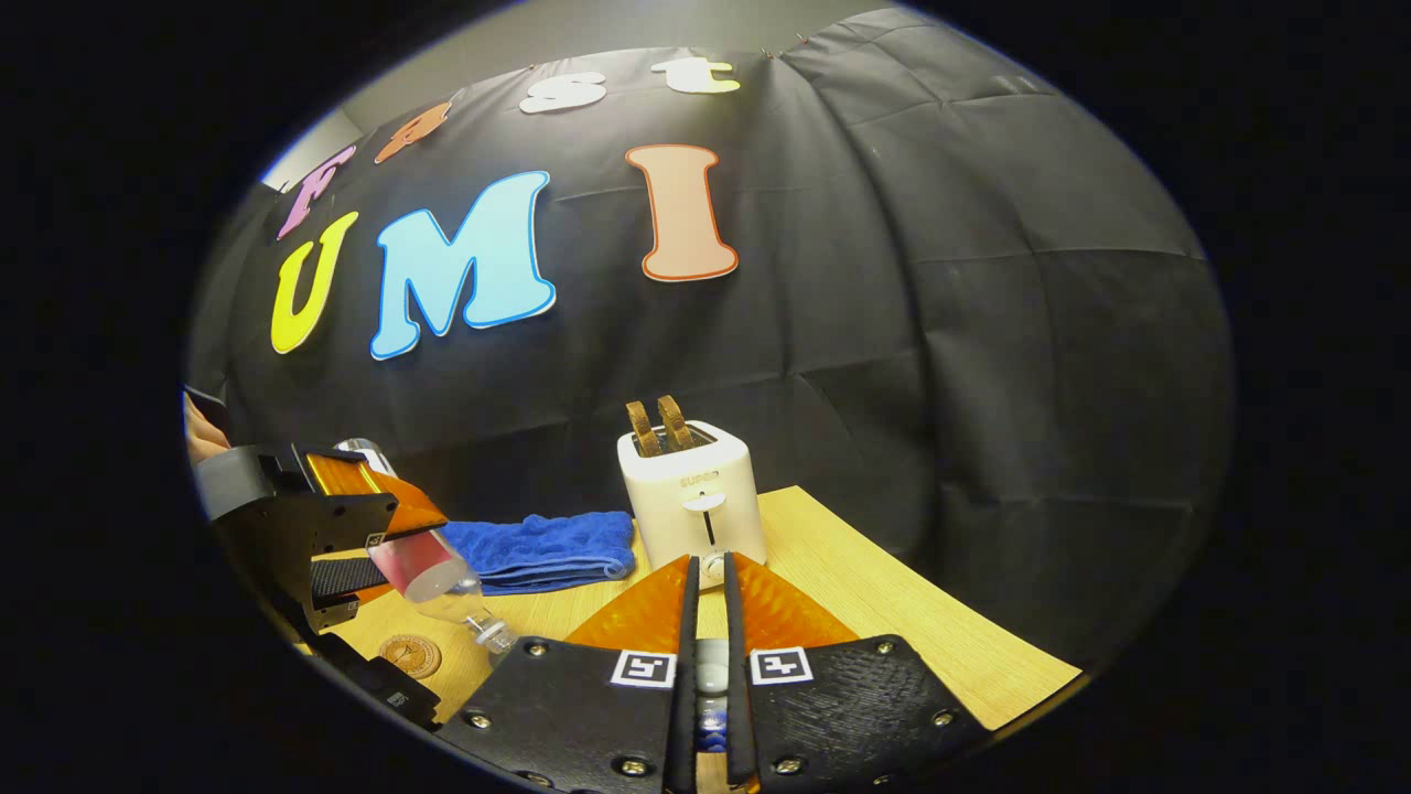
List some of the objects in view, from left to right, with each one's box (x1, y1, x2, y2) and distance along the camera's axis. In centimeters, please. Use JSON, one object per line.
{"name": "blue letter M", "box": [370, 171, 556, 361], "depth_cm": 41.7}
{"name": "blue towel", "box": [440, 512, 635, 596], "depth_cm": 36.9}
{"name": "white toaster", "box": [617, 420, 767, 589], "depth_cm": 29.7}
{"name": "brown toast slice", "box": [626, 401, 663, 458], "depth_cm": 37.1}
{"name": "brown toast slice", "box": [658, 395, 696, 452], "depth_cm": 38.2}

